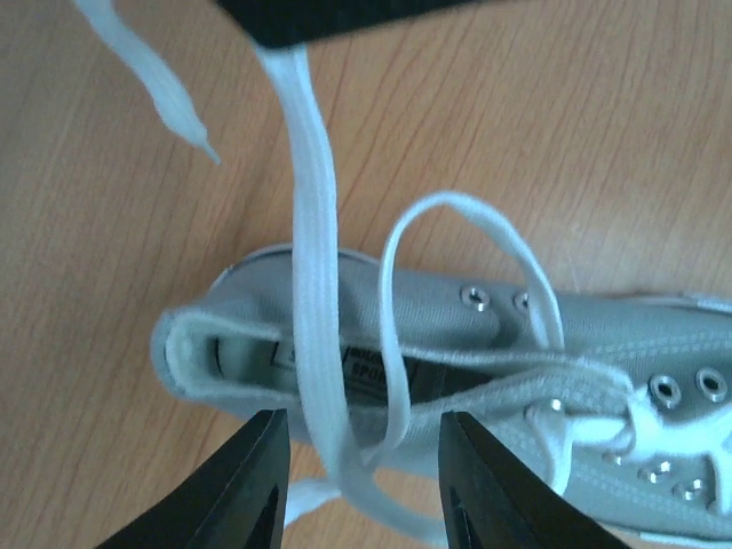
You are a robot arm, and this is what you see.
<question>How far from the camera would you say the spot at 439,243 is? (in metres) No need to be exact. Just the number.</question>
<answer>0.18</answer>
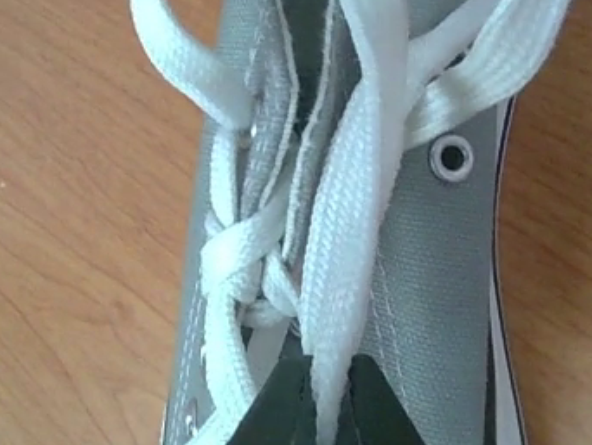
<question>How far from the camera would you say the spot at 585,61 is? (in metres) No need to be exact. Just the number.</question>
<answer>0.15</answer>
